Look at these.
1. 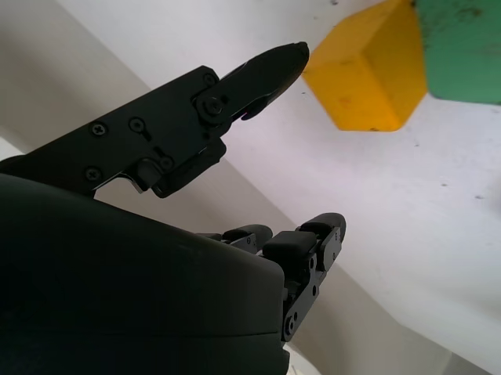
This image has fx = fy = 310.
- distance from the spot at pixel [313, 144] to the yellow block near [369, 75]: 21.7 cm
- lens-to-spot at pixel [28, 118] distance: 67.0 cm
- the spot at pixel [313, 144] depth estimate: 36.2 cm
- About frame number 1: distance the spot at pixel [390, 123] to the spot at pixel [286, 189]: 43.0 cm
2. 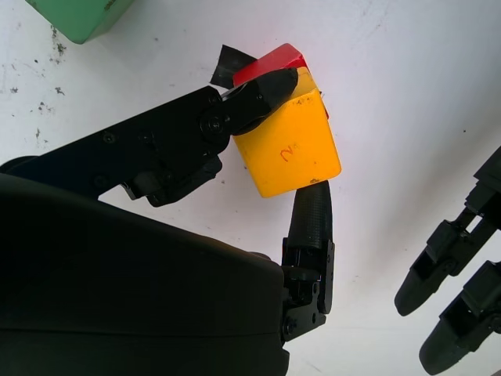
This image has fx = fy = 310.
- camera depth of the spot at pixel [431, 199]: 33.2 cm
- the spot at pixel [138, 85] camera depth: 23.0 cm
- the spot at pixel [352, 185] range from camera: 31.0 cm
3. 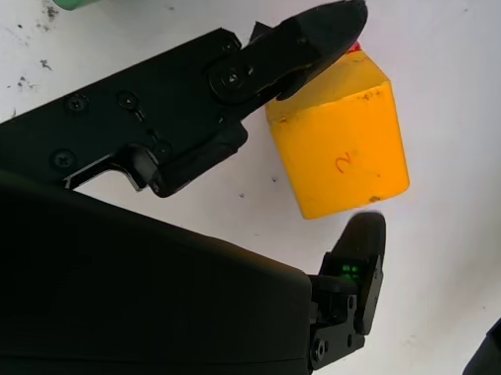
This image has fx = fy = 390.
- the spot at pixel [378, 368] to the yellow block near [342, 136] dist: 33.6 cm
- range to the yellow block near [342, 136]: 14.5 cm
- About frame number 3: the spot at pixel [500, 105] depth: 23.4 cm
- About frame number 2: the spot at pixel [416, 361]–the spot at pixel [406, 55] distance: 55.4 cm
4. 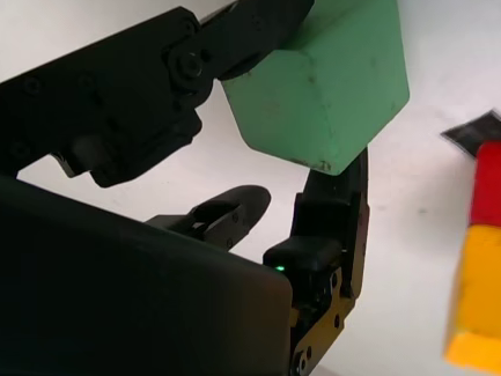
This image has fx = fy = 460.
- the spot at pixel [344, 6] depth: 14.4 cm
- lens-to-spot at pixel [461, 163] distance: 24.1 cm
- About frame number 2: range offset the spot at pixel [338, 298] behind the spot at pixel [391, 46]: 18.0 cm
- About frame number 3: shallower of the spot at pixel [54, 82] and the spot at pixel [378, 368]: the spot at pixel [54, 82]
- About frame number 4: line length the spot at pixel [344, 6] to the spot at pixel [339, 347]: 63.2 cm
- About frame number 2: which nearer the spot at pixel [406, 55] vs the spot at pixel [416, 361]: the spot at pixel [406, 55]
